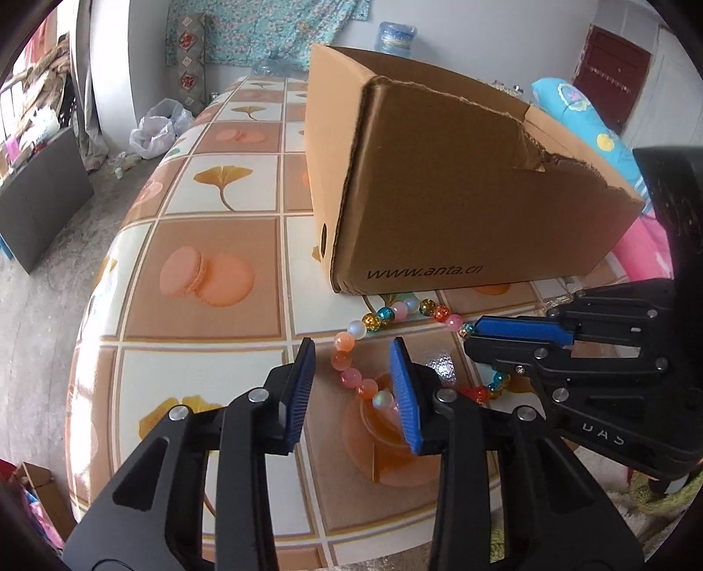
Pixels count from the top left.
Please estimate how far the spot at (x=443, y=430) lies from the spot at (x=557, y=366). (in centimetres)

roughly 5.8 centimetres

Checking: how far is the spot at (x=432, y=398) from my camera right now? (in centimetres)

Somewhere near 7.7 centimetres.

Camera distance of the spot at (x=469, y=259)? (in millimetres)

Roughly 147 millimetres.

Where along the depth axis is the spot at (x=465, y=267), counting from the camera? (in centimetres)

15.4 centimetres or so.

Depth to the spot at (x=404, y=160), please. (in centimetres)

8.7 centimetres, roughly.

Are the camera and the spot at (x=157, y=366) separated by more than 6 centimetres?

yes

